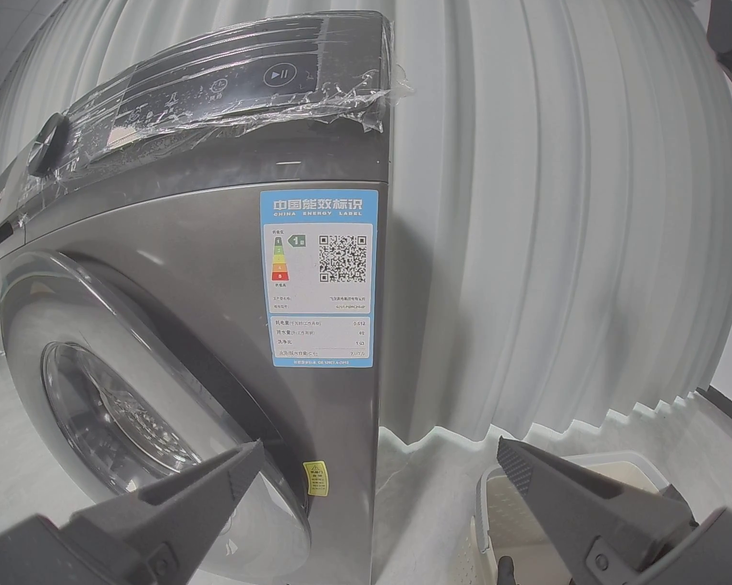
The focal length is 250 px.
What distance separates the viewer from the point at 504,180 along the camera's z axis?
0.588 metres

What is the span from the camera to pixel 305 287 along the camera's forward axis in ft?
0.481

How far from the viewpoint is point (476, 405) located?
724 mm

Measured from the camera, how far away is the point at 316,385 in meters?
0.163

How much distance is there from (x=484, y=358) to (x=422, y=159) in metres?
0.587

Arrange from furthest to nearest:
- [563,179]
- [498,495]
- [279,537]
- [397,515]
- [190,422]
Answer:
1. [563,179]
2. [397,515]
3. [498,495]
4. [279,537]
5. [190,422]

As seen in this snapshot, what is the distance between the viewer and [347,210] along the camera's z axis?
0.448 ft

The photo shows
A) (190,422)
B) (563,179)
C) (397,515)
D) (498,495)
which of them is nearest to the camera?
(190,422)

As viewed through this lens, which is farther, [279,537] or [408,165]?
[408,165]

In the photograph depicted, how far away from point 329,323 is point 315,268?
3.5cm

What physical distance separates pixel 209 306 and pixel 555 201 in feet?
2.724

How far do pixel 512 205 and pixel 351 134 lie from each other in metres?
0.622

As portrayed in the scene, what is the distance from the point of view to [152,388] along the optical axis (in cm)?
12.4

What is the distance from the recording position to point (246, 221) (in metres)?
0.136

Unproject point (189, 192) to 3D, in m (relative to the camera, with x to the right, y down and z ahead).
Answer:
(-0.107, -0.063, 0.129)

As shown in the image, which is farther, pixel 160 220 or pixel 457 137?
pixel 457 137

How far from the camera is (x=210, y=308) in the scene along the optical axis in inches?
5.85

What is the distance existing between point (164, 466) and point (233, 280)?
0.424 m

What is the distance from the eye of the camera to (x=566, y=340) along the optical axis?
702 mm

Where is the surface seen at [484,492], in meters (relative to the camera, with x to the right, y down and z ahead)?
(0.171, 0.286, 0.269)

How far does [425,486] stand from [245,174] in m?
0.833

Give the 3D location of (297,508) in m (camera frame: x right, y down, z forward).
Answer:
(-0.055, 0.164, 0.146)

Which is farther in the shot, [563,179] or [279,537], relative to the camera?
[563,179]
